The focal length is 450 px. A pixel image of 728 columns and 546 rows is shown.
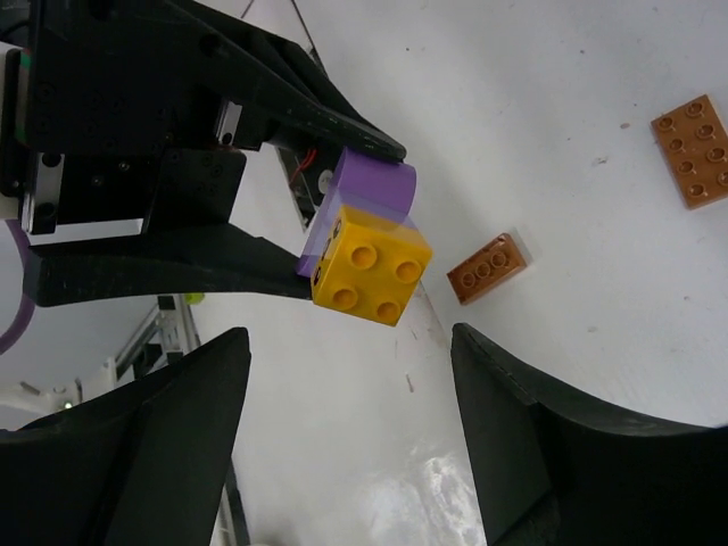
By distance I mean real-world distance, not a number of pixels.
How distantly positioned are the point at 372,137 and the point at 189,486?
5.31 inches

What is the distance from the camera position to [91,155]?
0.161m

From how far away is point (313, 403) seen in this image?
52.8 cm

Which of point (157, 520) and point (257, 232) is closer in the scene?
point (157, 520)

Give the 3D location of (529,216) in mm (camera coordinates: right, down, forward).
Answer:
(129, -47, 356)

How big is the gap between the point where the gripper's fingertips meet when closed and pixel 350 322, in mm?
343

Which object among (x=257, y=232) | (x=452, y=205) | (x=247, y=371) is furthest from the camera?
(x=257, y=232)

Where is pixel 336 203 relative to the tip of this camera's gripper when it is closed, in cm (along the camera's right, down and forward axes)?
(-0.6, -4.7, 2.2)

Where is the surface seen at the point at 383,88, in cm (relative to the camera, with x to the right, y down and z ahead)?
(1.9, -20.2, 48.2)

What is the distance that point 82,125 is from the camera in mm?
153

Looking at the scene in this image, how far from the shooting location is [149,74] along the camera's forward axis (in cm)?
16.3

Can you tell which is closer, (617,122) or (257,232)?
(617,122)

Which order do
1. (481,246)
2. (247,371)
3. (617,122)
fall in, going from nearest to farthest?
(247,371) < (617,122) < (481,246)

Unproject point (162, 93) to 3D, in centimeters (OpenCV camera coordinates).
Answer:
(-7.8, -7.0, 17.1)

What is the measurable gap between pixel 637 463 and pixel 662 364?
29.0 centimetres

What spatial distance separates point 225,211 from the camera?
0.234 metres

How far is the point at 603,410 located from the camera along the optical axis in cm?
7.6

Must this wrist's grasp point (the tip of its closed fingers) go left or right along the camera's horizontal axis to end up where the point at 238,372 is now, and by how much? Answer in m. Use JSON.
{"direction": "left", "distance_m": 0.033}

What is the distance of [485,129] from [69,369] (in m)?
0.984

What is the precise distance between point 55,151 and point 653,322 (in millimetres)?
332

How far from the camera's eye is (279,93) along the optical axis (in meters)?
0.161

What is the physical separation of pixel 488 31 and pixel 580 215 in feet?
0.622

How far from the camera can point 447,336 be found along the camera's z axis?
40.3 cm

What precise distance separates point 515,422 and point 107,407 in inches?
2.99

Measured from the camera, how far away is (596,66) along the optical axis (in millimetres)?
326

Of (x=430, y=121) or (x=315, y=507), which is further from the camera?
(x=315, y=507)

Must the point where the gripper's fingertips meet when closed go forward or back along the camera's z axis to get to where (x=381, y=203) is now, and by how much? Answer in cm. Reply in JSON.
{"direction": "forward", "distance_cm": 3.5}
